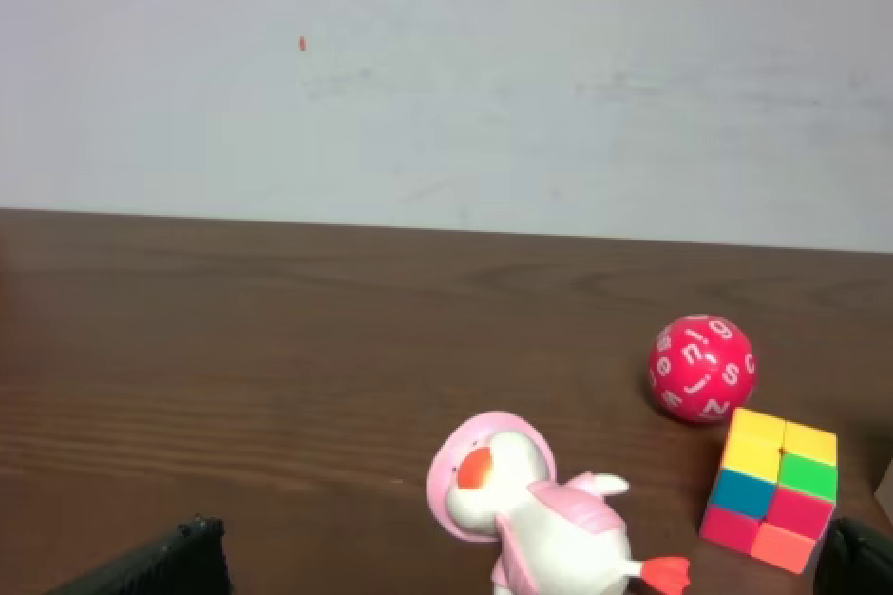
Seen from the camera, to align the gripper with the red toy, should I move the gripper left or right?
Right
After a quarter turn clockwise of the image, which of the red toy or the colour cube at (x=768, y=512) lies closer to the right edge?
The red toy
